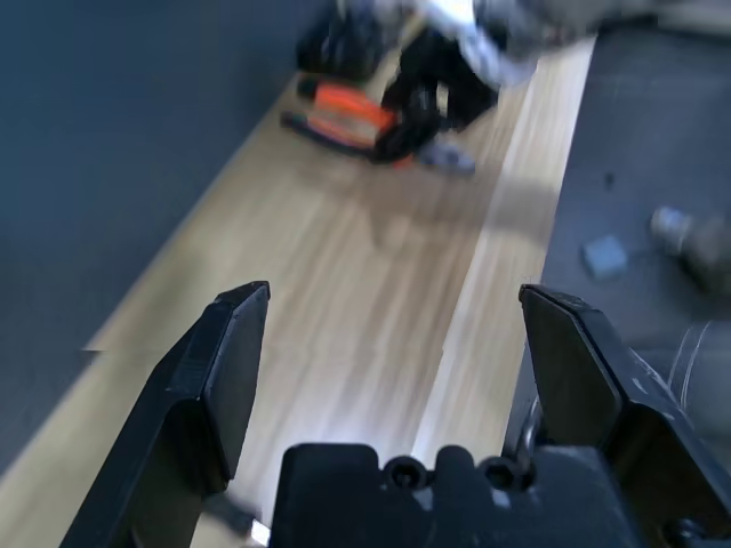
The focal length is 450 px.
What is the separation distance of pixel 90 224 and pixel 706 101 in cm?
171.1

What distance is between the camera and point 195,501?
0.085m

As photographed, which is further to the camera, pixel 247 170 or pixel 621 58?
pixel 621 58

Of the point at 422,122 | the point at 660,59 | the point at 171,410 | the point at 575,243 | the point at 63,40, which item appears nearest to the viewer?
the point at 171,410

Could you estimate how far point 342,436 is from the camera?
0.287 meters

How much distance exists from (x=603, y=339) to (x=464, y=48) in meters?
0.258

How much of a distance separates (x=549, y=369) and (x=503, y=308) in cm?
23.4

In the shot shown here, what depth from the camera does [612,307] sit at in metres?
0.996

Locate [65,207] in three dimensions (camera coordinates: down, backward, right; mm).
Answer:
(-41, -273, -181)

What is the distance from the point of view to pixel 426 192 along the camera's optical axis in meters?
0.399

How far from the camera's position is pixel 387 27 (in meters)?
0.499

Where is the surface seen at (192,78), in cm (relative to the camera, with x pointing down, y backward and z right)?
(-14.9, -34.0, -12.9)

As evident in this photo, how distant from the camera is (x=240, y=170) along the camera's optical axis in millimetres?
420

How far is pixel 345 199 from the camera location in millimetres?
397

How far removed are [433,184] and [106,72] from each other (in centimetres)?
25.9

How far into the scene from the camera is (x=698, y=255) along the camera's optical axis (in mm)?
1001

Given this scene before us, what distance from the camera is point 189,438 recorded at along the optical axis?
8.2cm

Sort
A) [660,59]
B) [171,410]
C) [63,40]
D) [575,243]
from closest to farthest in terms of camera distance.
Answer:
1. [171,410]
2. [63,40]
3. [575,243]
4. [660,59]

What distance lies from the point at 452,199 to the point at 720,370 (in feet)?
0.785

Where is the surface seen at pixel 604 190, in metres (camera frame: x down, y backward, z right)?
(-0.225, -1.193, 0.647)

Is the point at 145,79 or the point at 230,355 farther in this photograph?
the point at 145,79

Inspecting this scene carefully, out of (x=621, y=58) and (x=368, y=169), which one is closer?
(x=368, y=169)

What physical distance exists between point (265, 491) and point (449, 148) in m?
0.323
